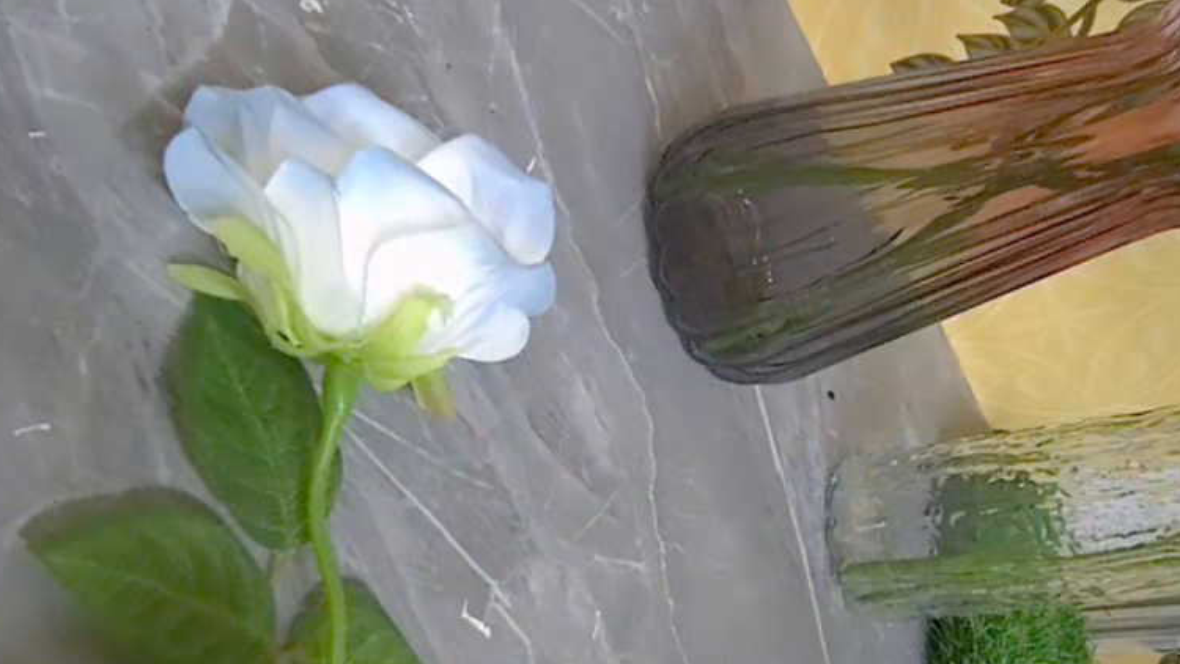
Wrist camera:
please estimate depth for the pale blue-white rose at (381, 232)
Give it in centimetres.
around 21.9 centimetres

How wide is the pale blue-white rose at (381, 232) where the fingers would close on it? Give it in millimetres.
around 54 millimetres

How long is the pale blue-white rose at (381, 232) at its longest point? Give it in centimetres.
around 8.7 centimetres

